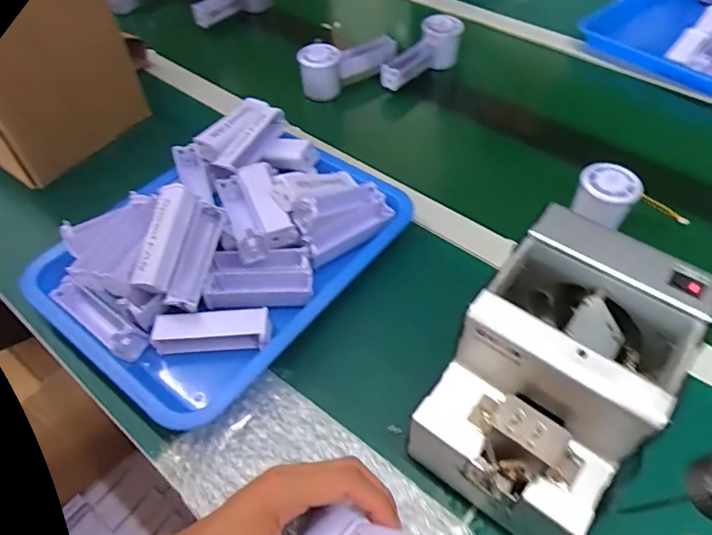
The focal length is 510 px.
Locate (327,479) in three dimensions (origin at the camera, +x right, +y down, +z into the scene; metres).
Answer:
(-0.018, 0.134, 0.322)

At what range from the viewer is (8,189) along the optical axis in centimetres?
63.8

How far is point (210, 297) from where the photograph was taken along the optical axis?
47.8cm

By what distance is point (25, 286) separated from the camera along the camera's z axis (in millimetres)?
501

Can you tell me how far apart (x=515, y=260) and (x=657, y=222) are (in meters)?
0.513

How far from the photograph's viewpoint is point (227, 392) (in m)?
0.424

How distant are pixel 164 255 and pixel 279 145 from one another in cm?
20.6

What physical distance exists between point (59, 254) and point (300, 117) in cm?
38.8

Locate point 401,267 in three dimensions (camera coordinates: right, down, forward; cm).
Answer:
(5.2, 0.0, 57.9)

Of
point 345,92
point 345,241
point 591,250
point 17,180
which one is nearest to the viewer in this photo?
point 591,250

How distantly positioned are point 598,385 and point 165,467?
0.334 metres

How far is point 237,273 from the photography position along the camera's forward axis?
1.631 ft

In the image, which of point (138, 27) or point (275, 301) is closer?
point (275, 301)

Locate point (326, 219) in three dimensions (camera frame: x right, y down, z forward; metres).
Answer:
(-0.030, -0.049, 0.515)

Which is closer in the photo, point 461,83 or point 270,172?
point 270,172

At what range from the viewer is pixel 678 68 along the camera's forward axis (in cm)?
73.4

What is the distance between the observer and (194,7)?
0.894 metres

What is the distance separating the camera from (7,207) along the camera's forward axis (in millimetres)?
636

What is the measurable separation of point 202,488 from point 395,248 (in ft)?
0.983

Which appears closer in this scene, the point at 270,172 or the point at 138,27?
the point at 270,172

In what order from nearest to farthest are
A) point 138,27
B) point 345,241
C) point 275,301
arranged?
point 275,301, point 345,241, point 138,27

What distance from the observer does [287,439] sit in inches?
16.53

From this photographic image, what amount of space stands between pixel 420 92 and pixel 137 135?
0.429 metres
